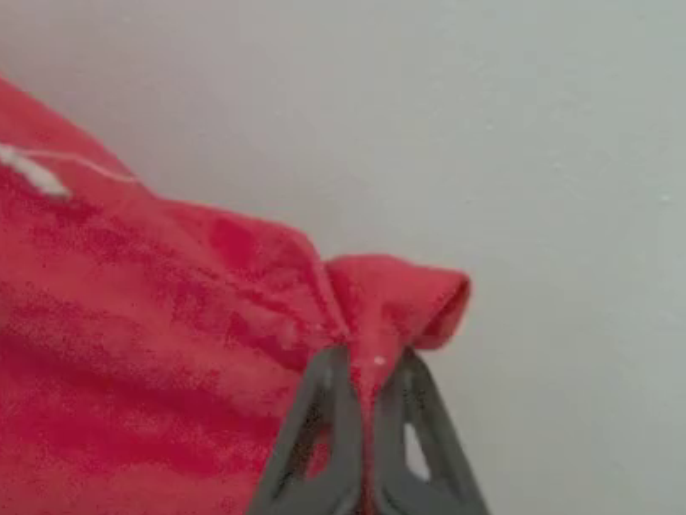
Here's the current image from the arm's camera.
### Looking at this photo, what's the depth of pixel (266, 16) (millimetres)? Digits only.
191

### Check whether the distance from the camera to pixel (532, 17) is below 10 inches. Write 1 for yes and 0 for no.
1

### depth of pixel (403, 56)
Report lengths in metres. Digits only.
0.187

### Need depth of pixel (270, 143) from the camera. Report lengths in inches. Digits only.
7.9

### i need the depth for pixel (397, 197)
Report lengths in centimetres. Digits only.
19.9

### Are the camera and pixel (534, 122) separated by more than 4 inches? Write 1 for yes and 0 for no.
1

